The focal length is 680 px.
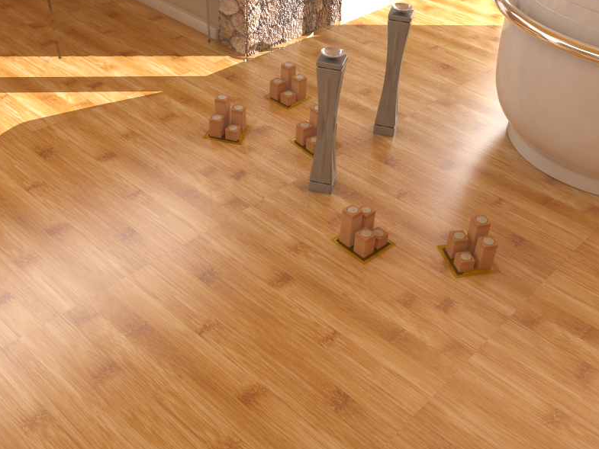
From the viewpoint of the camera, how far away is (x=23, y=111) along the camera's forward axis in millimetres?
2518

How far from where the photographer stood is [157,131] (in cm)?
245

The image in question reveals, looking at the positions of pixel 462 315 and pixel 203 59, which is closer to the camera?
pixel 462 315

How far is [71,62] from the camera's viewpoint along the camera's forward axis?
9.30 feet

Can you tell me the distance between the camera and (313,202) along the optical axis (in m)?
2.17

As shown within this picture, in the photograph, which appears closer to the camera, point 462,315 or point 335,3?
point 462,315

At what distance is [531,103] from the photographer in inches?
84.1

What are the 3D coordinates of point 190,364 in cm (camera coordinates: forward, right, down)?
(165, -26, 34)

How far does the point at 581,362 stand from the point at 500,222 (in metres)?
0.56

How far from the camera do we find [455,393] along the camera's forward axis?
1.61m

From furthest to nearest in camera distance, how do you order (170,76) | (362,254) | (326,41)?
1. (326,41)
2. (170,76)
3. (362,254)

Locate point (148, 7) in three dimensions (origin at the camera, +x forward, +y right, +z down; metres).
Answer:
(3.32, -0.74, -1.06)

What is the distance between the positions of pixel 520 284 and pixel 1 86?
2.05 metres

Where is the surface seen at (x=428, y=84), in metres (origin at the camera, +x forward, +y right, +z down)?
(2.83, 0.54, -0.59)

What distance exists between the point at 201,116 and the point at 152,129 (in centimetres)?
20

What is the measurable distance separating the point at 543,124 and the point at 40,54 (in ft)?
6.72

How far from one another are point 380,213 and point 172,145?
30.8 inches

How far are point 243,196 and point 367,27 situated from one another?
58.3 inches

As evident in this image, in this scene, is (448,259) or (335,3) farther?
(335,3)

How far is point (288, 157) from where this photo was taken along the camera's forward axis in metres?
2.36

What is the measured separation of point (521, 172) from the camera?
2.35 metres

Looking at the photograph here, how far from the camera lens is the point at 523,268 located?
1.97 m

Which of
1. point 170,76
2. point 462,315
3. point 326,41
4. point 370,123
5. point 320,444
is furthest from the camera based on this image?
point 326,41
